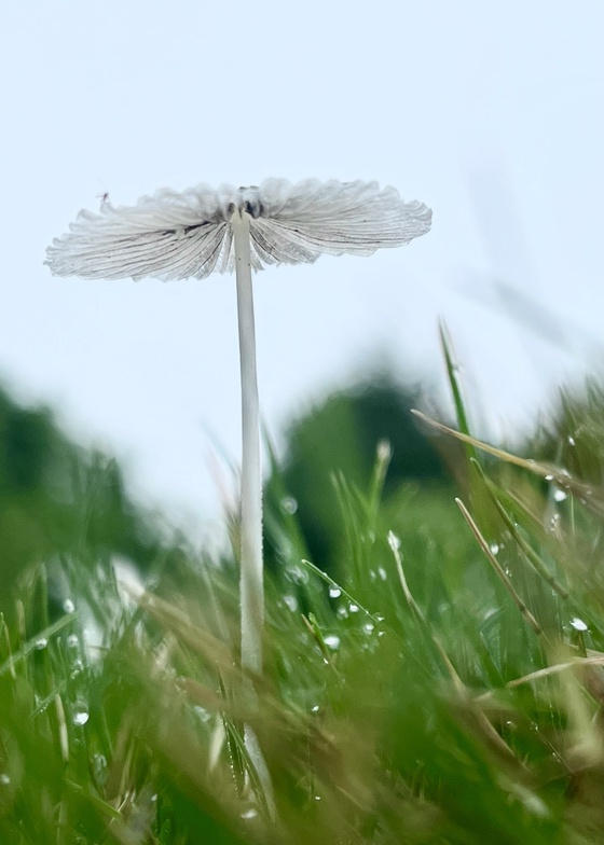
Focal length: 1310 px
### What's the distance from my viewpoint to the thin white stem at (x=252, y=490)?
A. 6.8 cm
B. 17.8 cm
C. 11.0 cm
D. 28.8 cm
C

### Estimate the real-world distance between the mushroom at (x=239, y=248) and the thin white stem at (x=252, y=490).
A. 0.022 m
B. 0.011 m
A

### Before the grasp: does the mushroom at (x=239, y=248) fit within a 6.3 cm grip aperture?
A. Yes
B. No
A

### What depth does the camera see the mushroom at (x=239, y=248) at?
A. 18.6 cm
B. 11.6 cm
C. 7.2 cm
B

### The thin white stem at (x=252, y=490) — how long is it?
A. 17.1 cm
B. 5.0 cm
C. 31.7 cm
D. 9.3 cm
B

